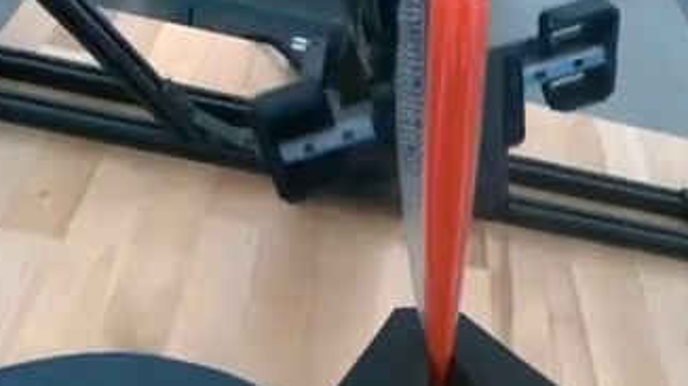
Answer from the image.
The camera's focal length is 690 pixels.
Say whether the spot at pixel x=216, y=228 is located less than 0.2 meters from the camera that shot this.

No

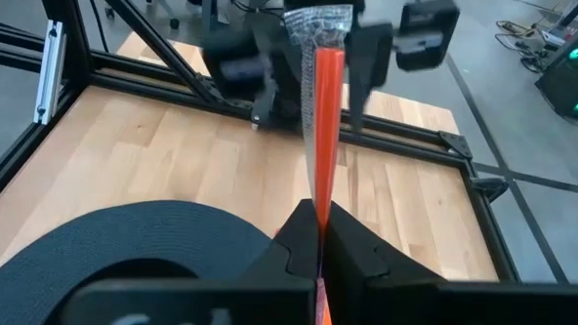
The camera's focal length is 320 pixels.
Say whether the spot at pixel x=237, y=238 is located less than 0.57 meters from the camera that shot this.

Yes

